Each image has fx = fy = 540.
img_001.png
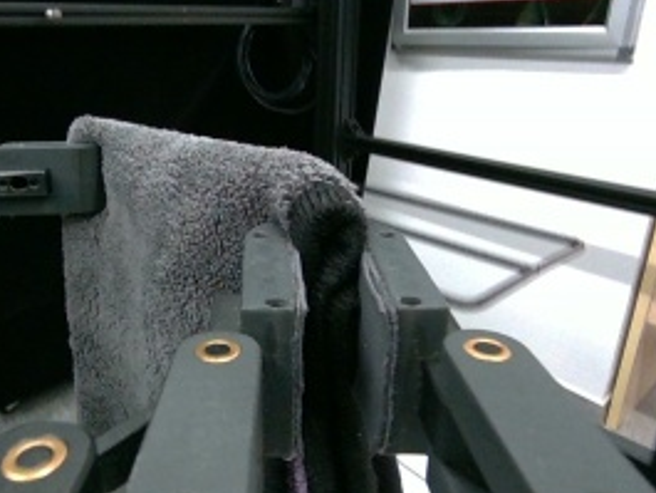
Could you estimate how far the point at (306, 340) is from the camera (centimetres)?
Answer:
9.6
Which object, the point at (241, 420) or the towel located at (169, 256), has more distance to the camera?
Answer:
towel located at (169, 256)
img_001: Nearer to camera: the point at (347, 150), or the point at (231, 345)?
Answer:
point at (231, 345)
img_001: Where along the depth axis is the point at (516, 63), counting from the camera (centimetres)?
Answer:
136.7
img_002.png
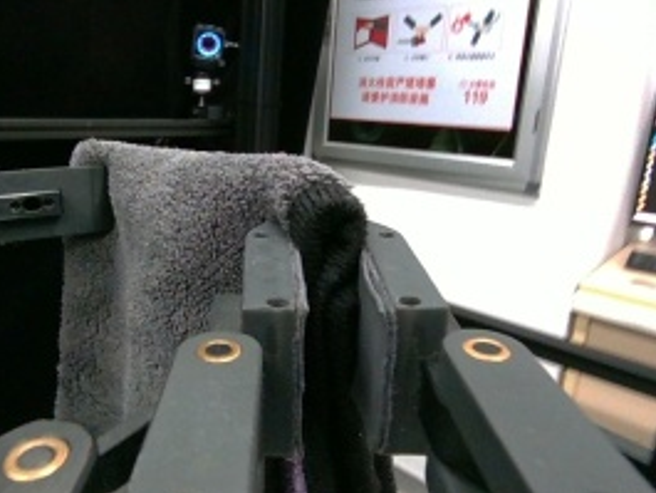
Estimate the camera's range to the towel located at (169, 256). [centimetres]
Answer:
14.5
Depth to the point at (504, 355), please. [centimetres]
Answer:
7.5
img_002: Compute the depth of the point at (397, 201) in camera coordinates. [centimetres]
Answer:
142.8
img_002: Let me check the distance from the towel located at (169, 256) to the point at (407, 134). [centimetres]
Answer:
128.0
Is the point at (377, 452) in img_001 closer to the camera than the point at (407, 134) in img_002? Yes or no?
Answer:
Yes.
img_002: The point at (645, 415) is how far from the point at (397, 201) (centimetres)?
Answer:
70.9
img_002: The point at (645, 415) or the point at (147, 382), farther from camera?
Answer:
point at (645, 415)
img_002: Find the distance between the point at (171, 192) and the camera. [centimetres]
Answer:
15.1
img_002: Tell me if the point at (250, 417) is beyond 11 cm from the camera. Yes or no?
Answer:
No.
